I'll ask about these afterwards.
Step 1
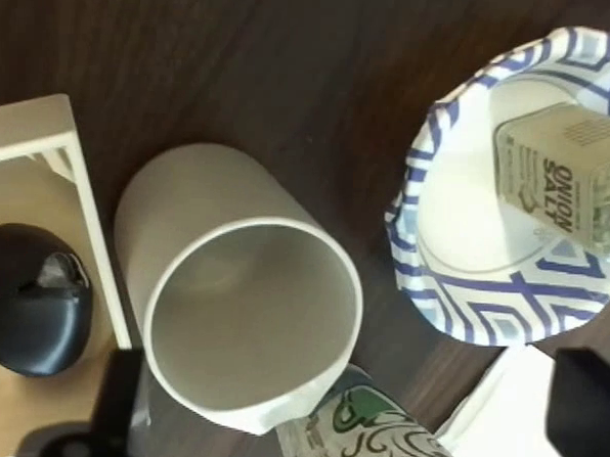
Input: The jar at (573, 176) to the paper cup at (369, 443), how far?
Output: About 14.0 centimeters, straight-line.
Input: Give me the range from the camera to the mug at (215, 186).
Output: Its depth is about 27.4 centimeters.
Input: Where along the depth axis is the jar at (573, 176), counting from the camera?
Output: Approximately 32.5 centimeters.
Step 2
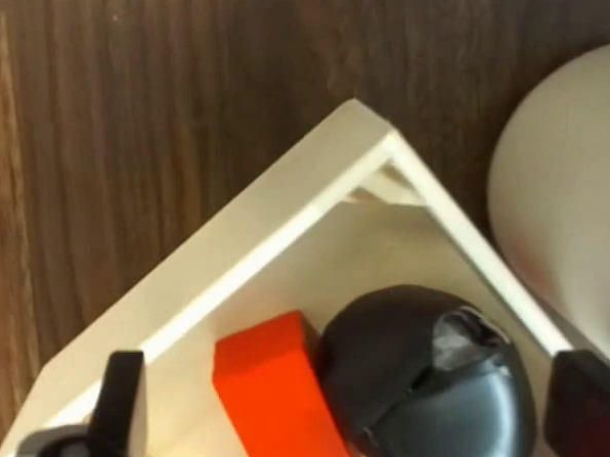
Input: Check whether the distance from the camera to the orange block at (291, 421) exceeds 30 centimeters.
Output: No.
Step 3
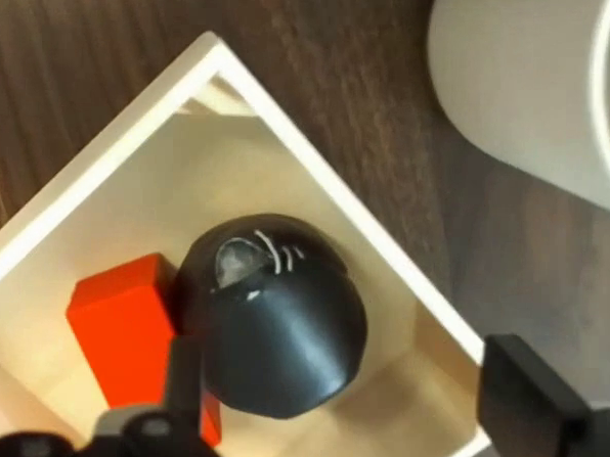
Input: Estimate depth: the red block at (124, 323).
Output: Looks like 22.3 centimeters.
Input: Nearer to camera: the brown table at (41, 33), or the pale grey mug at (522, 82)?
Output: Going with the pale grey mug.
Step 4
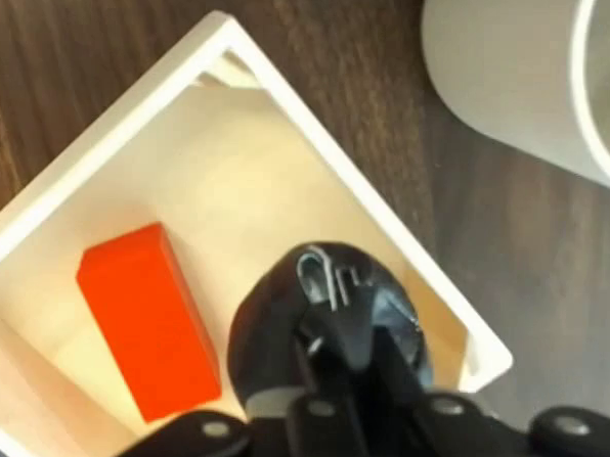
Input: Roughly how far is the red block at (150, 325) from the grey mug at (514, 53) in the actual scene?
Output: Looks like 13.5 centimeters.
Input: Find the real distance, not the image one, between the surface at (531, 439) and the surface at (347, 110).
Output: Around 15.5 centimeters, point to point.
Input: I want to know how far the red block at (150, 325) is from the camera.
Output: I'd estimate 24.2 centimeters.
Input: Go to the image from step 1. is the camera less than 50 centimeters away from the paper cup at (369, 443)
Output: Yes.
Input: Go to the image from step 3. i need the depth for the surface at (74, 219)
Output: Approximately 23.5 centimeters.
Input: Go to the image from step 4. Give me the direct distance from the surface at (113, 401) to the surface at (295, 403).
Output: The distance is about 16.8 centimeters.
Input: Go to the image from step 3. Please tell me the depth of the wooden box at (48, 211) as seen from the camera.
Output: 17.3 centimeters, roughly.
